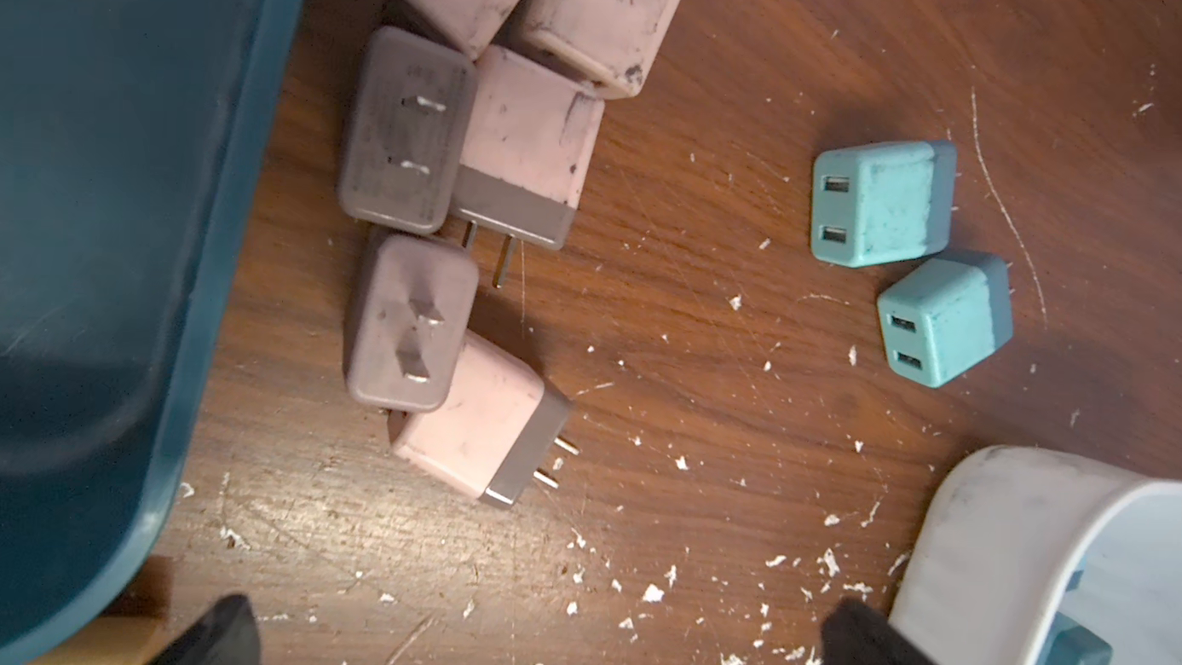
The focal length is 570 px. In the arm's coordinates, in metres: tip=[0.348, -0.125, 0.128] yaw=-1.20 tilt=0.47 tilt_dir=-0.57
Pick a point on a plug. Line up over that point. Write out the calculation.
Plug: pixel (483, 441)
Going straight down, the gripper lands at: (442, 419)
Error right in the picture ≈ 0.017 m
Error up in the picture ≈ -0.017 m
Picture right, in the arm's axes = (cos(yaw), sin(yaw)) = (cos(-1.20), sin(-1.20)) = (0.362, -0.932)
Picture up, in the arm's axes = (-sin(yaw), cos(yaw)) = (0.932, 0.362)
Move = error right × picture right + error up × picture up = 0.017 × (0.362, -0.932) + (-0.017) × (0.932, 0.362) = (-0.010, -0.022) m
Target = tip + move = (0.348, -0.125) + (-0.010, -0.022) = (0.338, -0.147) m
Distance to move = √((-0.010)² + (-0.022)²) = 0.024 m
Lined up already (within 0.02 m)? 0.024 ≥ 0.02, so no
